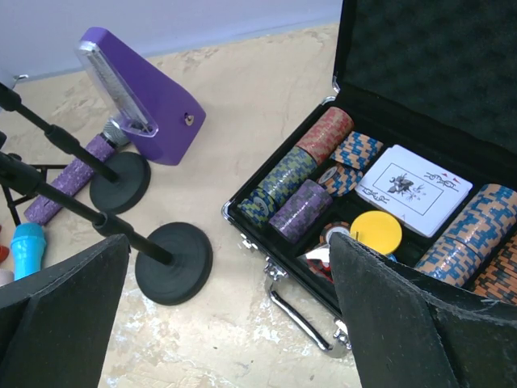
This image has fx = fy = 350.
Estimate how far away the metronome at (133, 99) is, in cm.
47.6
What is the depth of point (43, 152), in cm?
69.1
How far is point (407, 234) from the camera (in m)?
0.354
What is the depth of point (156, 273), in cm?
44.9
